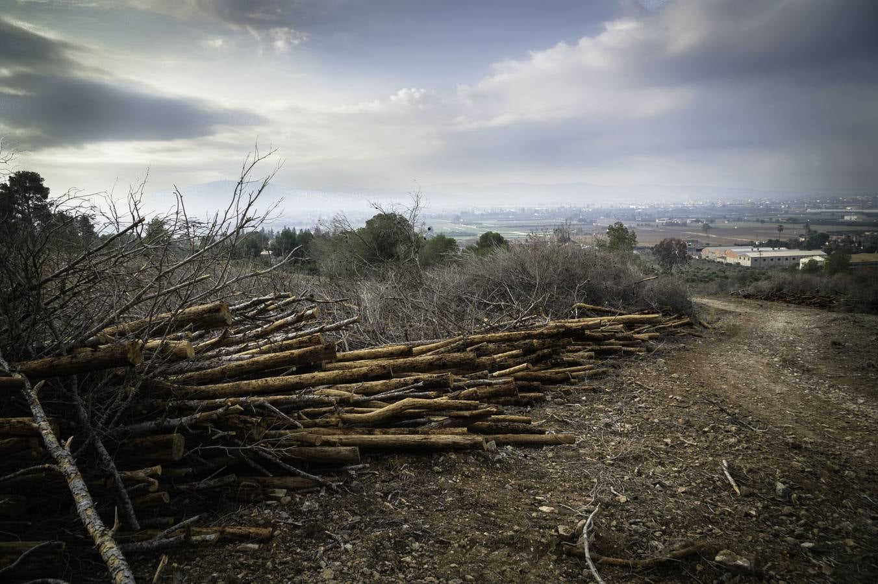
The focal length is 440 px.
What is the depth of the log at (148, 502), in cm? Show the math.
Edge pixels: (133, 506), (169, 496)
True size ≈ 23.5 cm
Apparent size = √((169 - 133)² + (506 - 496)²) = 37 px
Depth = focal length × true size / apparent size = 440 × 23.5 / 37 = 279.5 cm
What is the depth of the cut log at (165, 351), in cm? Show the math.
Edge pixels: (143, 349), (194, 350)
True size ≈ 36.9 cm
Apparent size = √((194 - 143)² + (350 - 349)²) = 51 px
Depth = focal length × true size / apparent size = 440 × 36.9 / 51 = 318.4 cm
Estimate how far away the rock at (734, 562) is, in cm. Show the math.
Edge pixels: (715, 554), (754, 571)
True size ≈ 25.3 cm
Apparent size = √((754 - 715)² + (571 - 554)²) = 43 px
Depth = focal length × true size / apparent size = 440 × 25.3 / 43 = 258.9 cm
